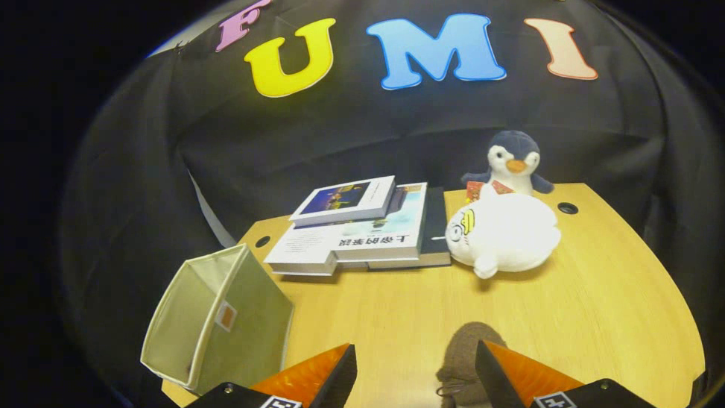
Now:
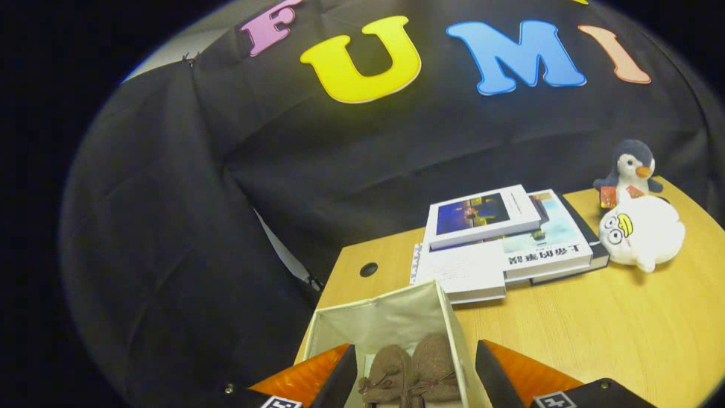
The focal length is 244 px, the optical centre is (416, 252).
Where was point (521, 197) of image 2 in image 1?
[384, 187]
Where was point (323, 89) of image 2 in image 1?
[254, 84]
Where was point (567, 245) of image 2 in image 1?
[396, 234]
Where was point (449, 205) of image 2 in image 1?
[327, 190]
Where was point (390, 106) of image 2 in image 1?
[304, 99]
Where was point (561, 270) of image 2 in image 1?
[386, 259]
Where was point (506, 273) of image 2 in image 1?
[334, 253]
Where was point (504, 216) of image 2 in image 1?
[355, 202]
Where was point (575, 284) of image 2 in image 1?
[409, 277]
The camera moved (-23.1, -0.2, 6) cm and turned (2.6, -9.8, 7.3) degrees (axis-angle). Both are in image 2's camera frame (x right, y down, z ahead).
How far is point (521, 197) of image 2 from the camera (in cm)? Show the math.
Same point in image 1: (384, 187)
Lens distortion: too large to triangulate
Depth by eye ≈ 49.7 cm
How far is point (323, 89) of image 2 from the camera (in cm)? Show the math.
Same point in image 1: (254, 84)
Lens distortion: too large to triangulate
Depth by eye ≈ 51.1 cm
